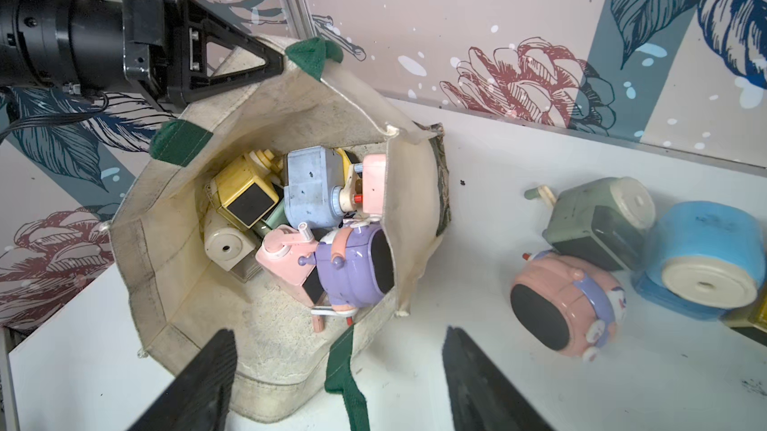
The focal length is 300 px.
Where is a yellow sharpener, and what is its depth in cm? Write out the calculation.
Position in the image: (248, 195)
Edges: (228, 163), (270, 209)
Apparent size = sqrt((270 - 228)^2 + (209 - 163)^2) = 62 px
Actual size: about 7.8 cm
Distance from the camera = focal length * actual size / apparent size = 300 * 7.8 / 62 = 37.7 cm
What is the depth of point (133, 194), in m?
0.246
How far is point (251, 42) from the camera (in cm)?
24.0
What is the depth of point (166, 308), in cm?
29.6
